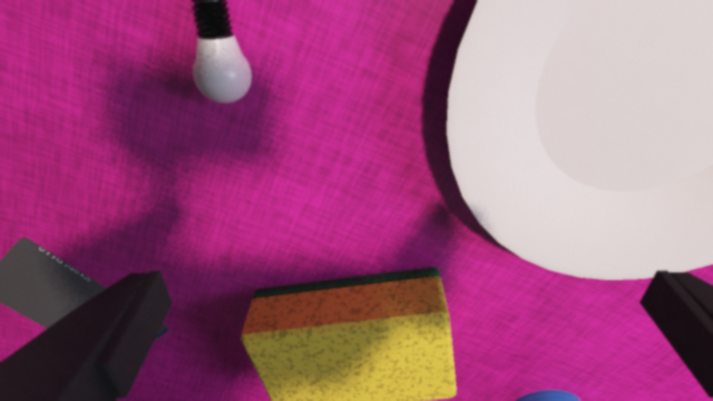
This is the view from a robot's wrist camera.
The camera sees the bulb at (x=218, y=55) at a depth of 0.136 m.
The camera sees the card at (x=45, y=284) at a depth of 0.216 m.
The camera sees the sponge at (x=353, y=339) at a depth of 0.186 m.
The camera sees point (x=595, y=106) at a depth of 0.156 m.
